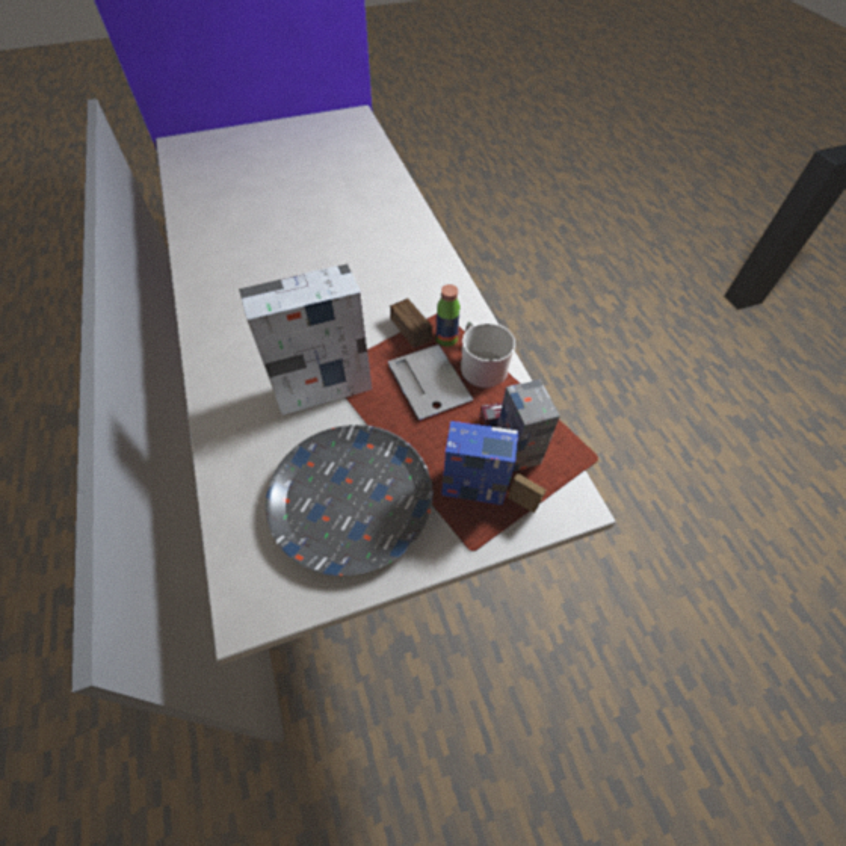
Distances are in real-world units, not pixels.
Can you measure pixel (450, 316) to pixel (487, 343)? Approx. 88 mm.
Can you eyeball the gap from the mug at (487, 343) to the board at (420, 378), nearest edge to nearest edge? Approx. 13 mm.
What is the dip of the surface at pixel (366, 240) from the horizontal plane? Approx. 0 deg.
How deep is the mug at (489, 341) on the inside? Approx. 70 mm.
